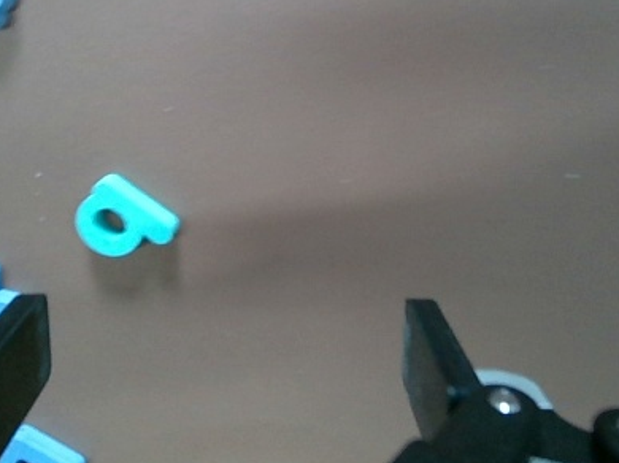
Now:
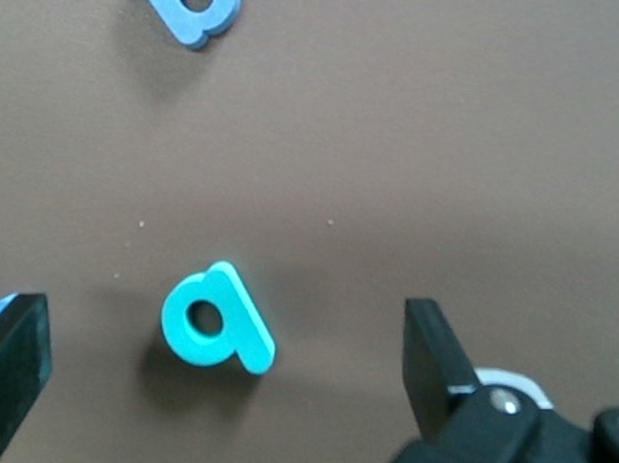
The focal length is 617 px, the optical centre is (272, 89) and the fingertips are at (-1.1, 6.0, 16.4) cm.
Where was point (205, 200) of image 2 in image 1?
[73, 136]
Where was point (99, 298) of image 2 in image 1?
[40, 240]
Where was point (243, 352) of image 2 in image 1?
[149, 234]
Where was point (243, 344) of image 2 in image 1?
[146, 228]
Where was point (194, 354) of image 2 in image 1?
[115, 249]
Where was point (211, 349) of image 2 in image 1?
[126, 241]
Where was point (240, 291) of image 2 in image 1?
[127, 191]
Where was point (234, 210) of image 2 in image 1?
[97, 133]
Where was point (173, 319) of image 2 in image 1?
[88, 231]
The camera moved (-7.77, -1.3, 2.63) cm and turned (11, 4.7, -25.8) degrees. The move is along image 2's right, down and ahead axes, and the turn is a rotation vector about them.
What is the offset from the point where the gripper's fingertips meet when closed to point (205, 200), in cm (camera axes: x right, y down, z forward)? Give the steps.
Match in image 1: (73, 136)
Lens distortion: small
With the camera's turn undone = (73, 136) rotated by (-11, -4.7, 25.8) degrees = (-15, 148)
Parallax in x = -15 - 205 = -220 px
Pixels from centre = -15 - 272 = -287 px
Depth = (focal length * move right - pixels from centre * move ahead) / parallax = (617 * (-7.77) - (-287) * 2.63) / (-220) = (-4794.09 - (-754.81)) / (-220) = -4039.28 / (-220) = 18.4 cm
Right of the camera = (x - centre x) * depth / focal length = (205 - 272) * 18.4 / 617 = -2.0 cm
Down from the camera = (y - centre y) * depth / focal length = (200 - 89) * 18.4 / 617 = 3.3 cm
From the fingertips = (right, down, depth) - fingertips = (-2.0, 3.3, 18.4) - (-1.1, 6.0, 16.4) = (-0.9, -2.7, 2.0) cm
Would the fingertips close on that exact spot? no
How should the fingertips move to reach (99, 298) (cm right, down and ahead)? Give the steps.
Match in image 1: (40, 240)
Lens distortion: small
With the camera's turn undone = (40, 240) rotated by (-11, -4.7, 25.8) degrees = (-107, 235)
Parallax in x = -107 - 99 = -206 px
Pixels from centre = -107 - 272 = -379 px
Depth = (focal length * move right - pixels from centre * move ahead) / parallax = (617 * (-7.77) - (-379) * 2.63) / (-206) = (-4794.09 - (-996.77)) / (-206) = -3797.32 / (-206) = 18.4 cm
Right of the camera = (x - centre x) * depth / focal length = (99 - 272) * 18.4 / 617 = -5.2 cm
Down from the camera = (y - centre y) * depth / focal length = (298 - 89) * 18.4 / 617 = 6.2 cm
From the fingertips = (right, down, depth) - fingertips = (-5.2, 6.2, 18.4) - (-1.1, 6.0, 16.4) = (-4.1, 0.2, 2.0) cm
Would the fingertips close on that exact spot? no
